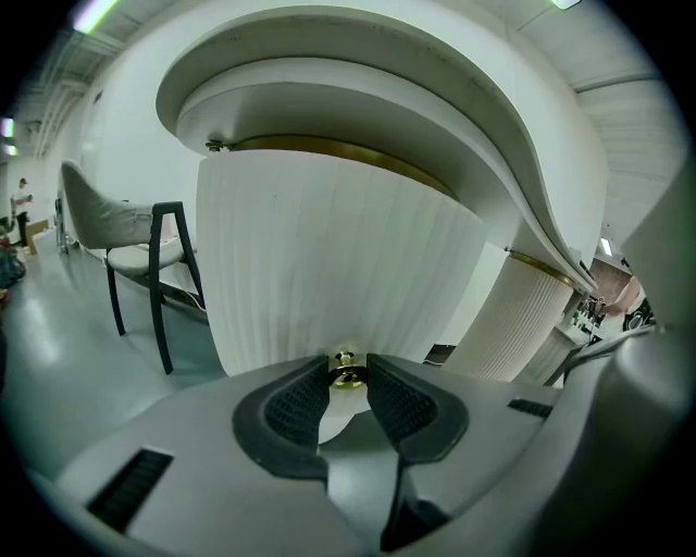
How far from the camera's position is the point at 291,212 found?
0.262ft

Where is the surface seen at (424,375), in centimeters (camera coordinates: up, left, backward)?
(-4.9, -3.8, -6.8)

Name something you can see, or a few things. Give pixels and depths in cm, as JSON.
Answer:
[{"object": "brass knob", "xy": [346, 368], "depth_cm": 9.7}, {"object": "drawer", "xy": [326, 249], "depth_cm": 8.8}]

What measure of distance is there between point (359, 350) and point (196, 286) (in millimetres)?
867

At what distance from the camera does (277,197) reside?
0.08 meters

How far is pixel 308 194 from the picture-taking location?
77 mm

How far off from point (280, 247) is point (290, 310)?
0.04m

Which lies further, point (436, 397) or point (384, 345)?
point (384, 345)

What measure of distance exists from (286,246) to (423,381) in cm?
9.6

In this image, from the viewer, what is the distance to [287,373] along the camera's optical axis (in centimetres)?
7.6

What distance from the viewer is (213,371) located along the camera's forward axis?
0.55 meters

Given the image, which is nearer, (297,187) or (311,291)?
(297,187)

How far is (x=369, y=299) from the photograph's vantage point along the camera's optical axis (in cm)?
9.9

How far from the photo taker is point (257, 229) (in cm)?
8.4

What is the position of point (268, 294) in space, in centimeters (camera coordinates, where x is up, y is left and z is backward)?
(-1.2, 4.8, -9.6)

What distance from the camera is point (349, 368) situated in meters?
0.10

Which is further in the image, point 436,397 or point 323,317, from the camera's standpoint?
point 323,317

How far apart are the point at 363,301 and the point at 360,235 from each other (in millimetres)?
40
